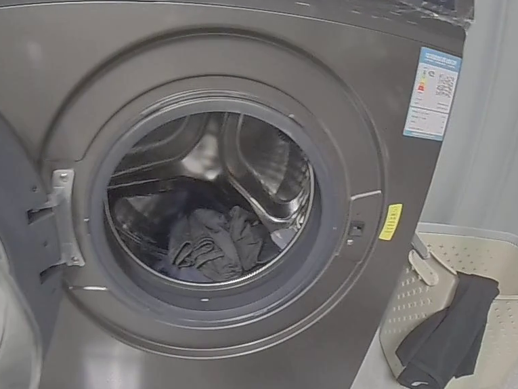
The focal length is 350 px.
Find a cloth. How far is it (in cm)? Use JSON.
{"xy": [212, 247], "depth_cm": 60.8}
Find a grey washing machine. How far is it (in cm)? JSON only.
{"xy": [225, 80], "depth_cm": 36.3}
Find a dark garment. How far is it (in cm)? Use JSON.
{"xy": [442, 352], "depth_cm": 61.3}
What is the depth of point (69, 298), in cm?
46.7
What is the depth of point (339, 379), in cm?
61.8
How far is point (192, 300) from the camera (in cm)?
54.0
